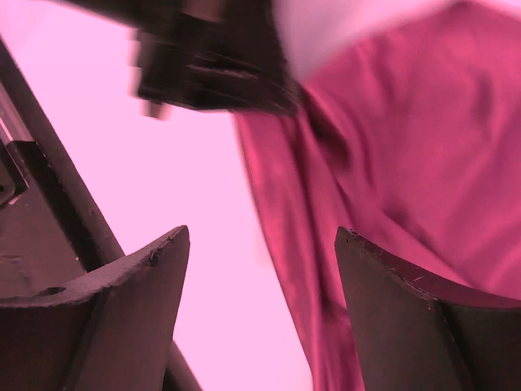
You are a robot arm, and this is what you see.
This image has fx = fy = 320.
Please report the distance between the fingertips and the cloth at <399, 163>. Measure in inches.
Straight-line range from the fingertips to the cloth at <399, 163>: 4.5 inches.
